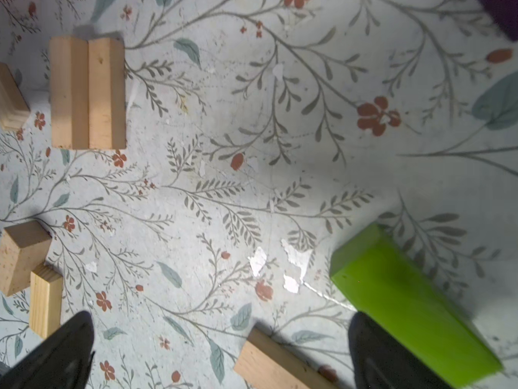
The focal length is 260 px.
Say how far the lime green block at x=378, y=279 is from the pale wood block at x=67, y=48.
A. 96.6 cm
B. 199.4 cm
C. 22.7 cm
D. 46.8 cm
C. 22.7 cm
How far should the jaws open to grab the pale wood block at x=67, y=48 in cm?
2.7 cm
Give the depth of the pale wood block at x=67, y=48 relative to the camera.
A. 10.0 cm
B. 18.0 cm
B. 18.0 cm
